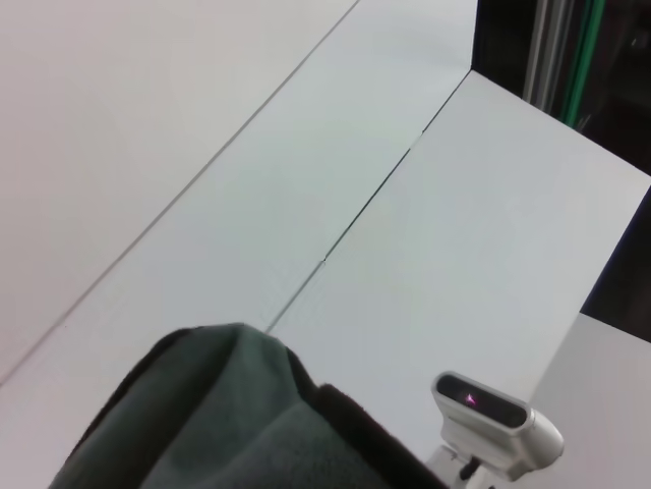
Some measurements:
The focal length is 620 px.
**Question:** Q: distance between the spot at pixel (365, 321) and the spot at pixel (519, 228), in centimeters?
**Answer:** about 26.9 centimeters

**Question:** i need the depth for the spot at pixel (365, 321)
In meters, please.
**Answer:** about 0.826 meters

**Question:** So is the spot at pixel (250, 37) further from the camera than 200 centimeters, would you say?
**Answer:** no

